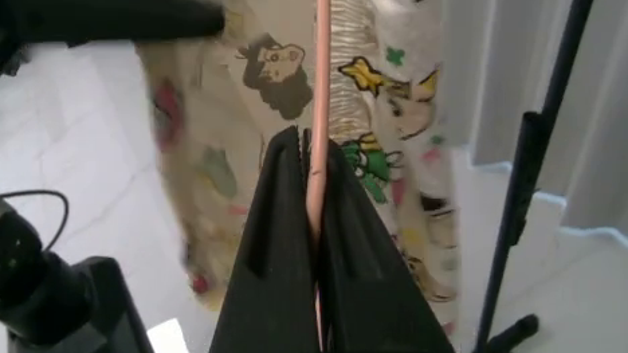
Query: Need to know the nearer one: the spot at pixel column 67, row 109 or the spot at pixel column 505, row 312.
Result: It looks like the spot at pixel column 505, row 312 is nearer.
Query: Guess how far the spot at pixel column 540, row 63 is from the lens. Round it.
Result: Estimated at 4 ft.
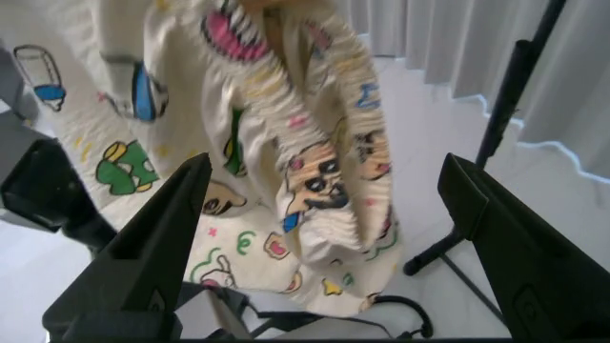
Query: Need to know the nearer one: the spot at pixel column 435, row 270 or the spot at pixel column 495, row 35.
Result: It looks like the spot at pixel column 435, row 270 is nearer.
Query: Guess how far the spot at pixel column 61, row 166 is from the lens. Round it.
Result: Estimated at 1 ft.
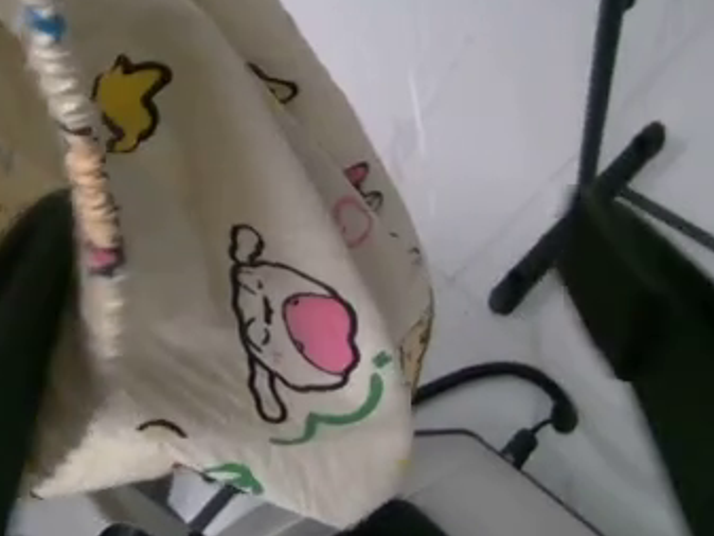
Query: Need to know the nearer one: the spot at pixel column 530, row 333 or the spot at pixel column 484, row 106.
Result: It looks like the spot at pixel column 530, row 333 is nearer.
Query: Guess how far the spot at pixel column 547, row 369 is from the lens. Round it.
Result: Estimated at 3 ft.
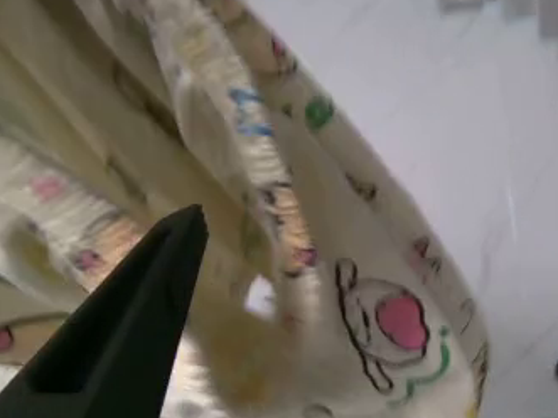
Query: Need to know the nearer one: the spot at pixel column 540, row 331 or the spot at pixel column 422, row 27.
Result: It looks like the spot at pixel column 540, row 331 is nearer.
Query: Guess how far the spot at pixel column 334, row 12 is from the lens. Round it.
Result: Estimated at 7 ft.
